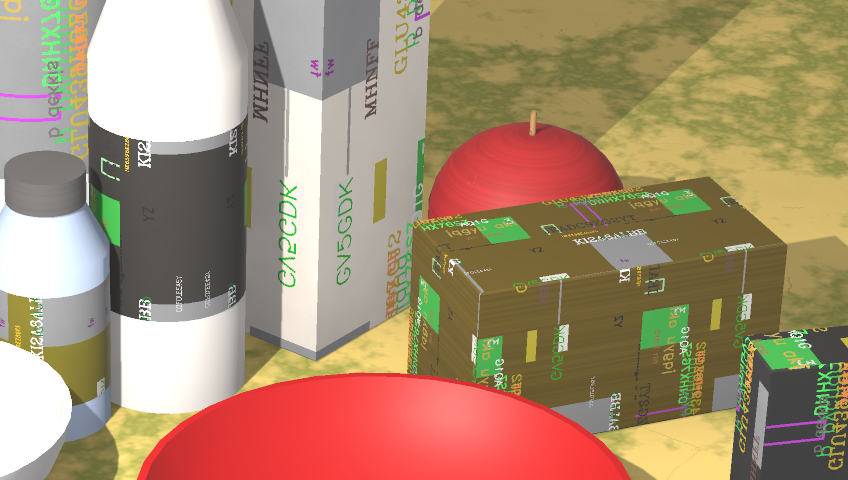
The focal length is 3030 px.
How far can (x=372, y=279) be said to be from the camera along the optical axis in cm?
122.1

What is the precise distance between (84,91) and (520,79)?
0.291 metres

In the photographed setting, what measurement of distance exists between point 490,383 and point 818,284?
0.210 meters

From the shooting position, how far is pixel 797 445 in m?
1.066

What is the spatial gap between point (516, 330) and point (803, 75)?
1.328ft

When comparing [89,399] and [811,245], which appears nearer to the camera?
[89,399]

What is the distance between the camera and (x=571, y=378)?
114.6 centimetres

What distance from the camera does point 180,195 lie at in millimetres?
1124

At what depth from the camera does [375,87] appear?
118.1 cm

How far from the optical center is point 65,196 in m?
1.107

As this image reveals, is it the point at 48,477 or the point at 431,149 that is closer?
the point at 48,477

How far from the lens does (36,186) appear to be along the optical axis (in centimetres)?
110.2

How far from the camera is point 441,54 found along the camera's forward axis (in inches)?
58.68

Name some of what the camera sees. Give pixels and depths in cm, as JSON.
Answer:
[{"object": "bottle", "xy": [57, 280], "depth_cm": 111.1}]

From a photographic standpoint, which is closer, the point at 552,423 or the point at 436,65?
the point at 552,423

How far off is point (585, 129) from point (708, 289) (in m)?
0.275

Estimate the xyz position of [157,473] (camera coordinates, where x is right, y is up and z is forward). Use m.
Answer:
(-0.093, -0.082, 1.060)

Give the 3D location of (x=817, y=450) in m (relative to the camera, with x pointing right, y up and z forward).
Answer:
(0.139, -0.074, 1.069)
